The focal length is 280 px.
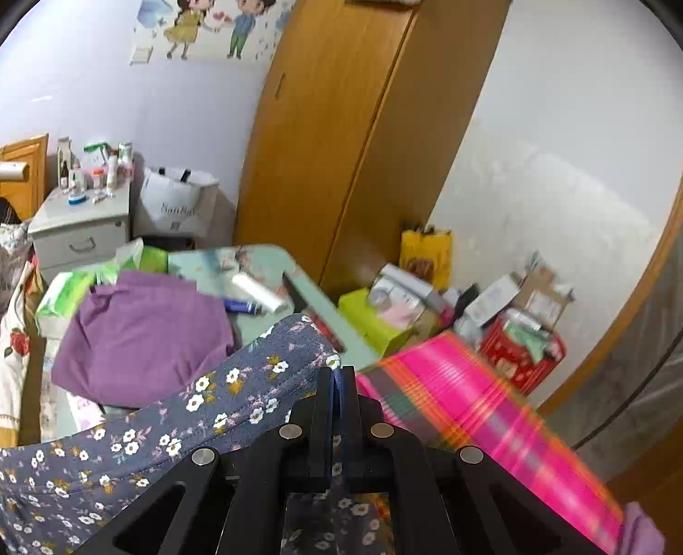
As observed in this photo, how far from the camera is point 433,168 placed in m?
1.079

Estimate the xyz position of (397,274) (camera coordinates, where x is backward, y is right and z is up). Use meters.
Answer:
(-1.212, 0.244, 0.012)

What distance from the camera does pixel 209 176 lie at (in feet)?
3.941

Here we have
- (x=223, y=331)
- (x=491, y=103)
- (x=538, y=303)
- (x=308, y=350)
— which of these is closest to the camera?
(x=308, y=350)

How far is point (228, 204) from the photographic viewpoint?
1489mm

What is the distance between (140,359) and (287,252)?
2.708 feet

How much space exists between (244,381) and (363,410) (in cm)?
5.9

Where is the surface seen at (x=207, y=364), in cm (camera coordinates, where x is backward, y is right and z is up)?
(-34.4, -18.4, -11.6)

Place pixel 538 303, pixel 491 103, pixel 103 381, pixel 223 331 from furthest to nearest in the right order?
pixel 491 103 > pixel 538 303 > pixel 223 331 > pixel 103 381

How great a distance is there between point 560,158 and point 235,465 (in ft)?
4.099

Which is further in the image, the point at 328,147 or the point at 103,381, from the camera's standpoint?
the point at 328,147

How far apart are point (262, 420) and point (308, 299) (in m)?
0.498

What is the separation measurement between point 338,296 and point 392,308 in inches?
8.97

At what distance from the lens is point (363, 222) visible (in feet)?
3.269

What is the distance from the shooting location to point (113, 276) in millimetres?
382

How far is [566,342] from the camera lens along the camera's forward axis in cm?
84.5

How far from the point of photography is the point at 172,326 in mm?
364

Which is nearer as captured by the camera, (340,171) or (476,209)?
(340,171)

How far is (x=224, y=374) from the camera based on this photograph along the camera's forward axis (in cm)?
11.9

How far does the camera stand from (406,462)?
5.8cm

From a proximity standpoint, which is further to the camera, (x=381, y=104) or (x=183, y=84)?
(x=183, y=84)

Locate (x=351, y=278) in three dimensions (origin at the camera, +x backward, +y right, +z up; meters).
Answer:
(-1.151, 0.041, -0.005)

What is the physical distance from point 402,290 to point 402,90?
782mm
